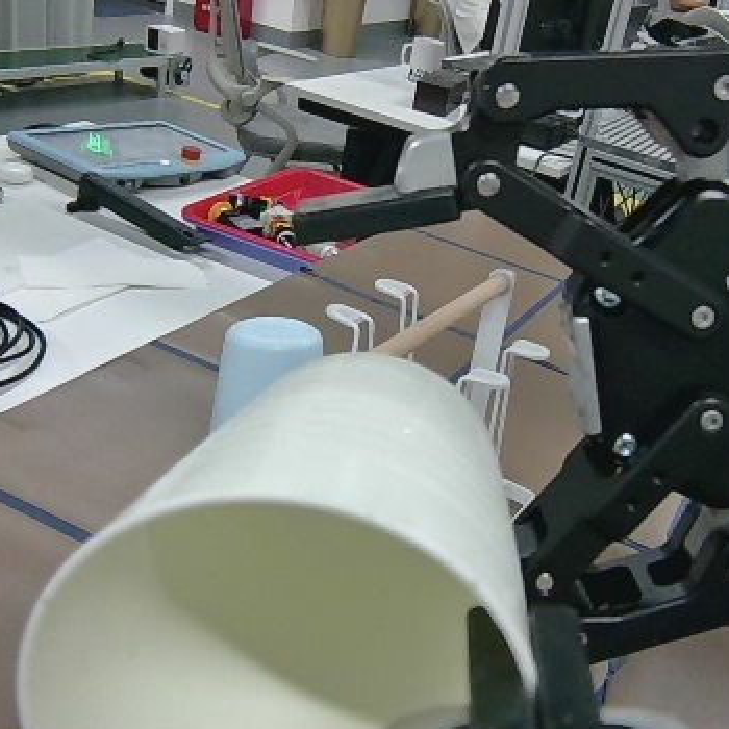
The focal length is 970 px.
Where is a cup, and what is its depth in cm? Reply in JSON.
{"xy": [273, 602], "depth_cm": 20.2}
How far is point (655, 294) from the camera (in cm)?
21.7
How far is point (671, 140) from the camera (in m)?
0.218
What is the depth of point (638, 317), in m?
0.225
